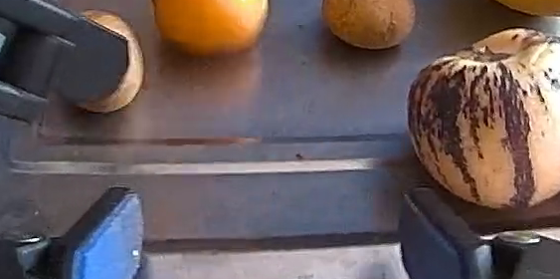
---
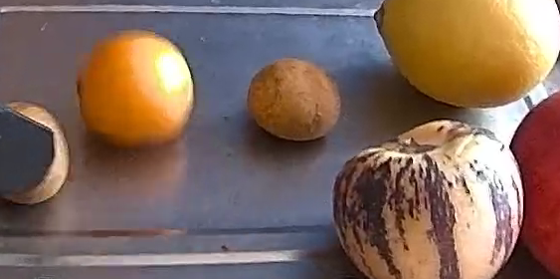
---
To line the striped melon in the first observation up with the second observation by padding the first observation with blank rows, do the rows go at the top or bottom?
top
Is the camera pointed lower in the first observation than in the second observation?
yes
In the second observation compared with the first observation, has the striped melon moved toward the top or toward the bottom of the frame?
toward the bottom
